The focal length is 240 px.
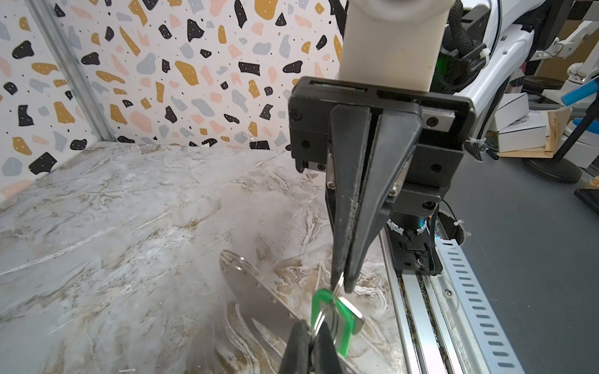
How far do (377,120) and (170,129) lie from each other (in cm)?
74.1

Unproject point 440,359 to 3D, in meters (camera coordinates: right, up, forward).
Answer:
(0.165, -0.188, 0.269)

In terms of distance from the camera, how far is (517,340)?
0.282 m

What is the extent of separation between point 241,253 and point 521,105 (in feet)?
2.416

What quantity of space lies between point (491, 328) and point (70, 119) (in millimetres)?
955

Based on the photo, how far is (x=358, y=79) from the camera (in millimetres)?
138

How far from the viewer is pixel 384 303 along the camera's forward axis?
0.324m

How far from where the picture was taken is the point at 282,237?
1.374 feet

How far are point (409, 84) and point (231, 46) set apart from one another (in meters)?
0.581

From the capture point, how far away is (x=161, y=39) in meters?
0.608

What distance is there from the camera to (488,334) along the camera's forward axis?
28.7 cm

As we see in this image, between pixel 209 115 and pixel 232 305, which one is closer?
pixel 232 305

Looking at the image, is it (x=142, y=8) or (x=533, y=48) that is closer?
(x=533, y=48)

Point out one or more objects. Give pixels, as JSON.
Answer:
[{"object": "key", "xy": [344, 332]}, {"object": "flat silvery plate", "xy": [250, 293]}]

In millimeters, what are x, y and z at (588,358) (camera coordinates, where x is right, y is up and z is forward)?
(346, -191, 265)

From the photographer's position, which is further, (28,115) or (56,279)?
(28,115)

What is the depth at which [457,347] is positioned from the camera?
0.910ft

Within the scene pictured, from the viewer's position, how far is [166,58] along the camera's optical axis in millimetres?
630
